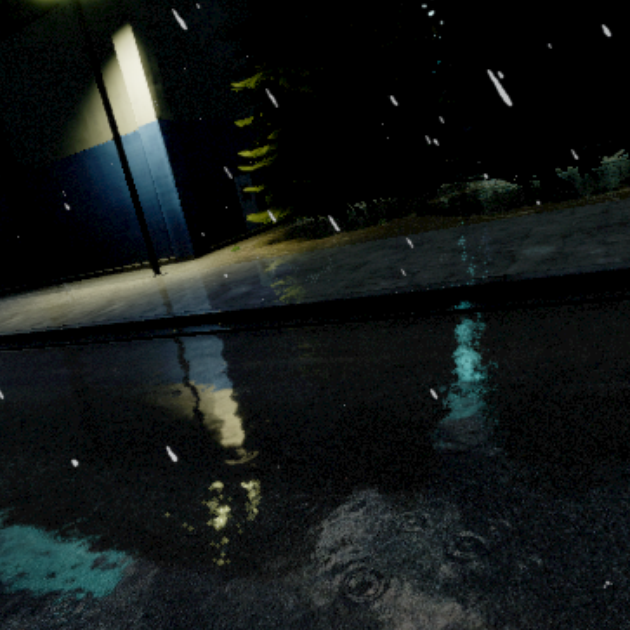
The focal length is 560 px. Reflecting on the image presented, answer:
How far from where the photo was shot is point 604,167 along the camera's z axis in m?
18.5

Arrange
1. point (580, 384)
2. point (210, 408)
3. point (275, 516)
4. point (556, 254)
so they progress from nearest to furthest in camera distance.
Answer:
point (275, 516), point (580, 384), point (210, 408), point (556, 254)

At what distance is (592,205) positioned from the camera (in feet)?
38.3

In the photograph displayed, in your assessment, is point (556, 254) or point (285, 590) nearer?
point (285, 590)

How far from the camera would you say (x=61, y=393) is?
8181mm

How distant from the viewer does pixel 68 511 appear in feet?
15.2

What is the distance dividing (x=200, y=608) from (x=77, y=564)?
4.06ft

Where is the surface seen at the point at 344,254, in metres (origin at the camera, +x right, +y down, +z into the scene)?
(0.63, -1.40, 13.04)

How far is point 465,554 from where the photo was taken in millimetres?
3267

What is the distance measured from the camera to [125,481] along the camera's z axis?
16.3 ft

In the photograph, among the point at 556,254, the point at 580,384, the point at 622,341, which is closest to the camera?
the point at 580,384

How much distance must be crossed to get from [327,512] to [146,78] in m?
19.6

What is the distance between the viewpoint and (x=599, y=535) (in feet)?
10.6

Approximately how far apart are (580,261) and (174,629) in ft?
22.7

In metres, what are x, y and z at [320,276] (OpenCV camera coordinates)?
(0.06, -0.75, 11.05)

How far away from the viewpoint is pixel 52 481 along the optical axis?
17.3ft

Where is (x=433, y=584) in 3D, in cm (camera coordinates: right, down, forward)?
(64, 148, 309)

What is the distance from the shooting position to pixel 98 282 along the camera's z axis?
2214 centimetres

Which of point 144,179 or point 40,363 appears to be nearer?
point 40,363

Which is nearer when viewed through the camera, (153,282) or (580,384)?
(580,384)

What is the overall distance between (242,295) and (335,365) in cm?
467

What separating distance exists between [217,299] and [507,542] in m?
8.69

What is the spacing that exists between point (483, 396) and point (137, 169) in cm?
1970
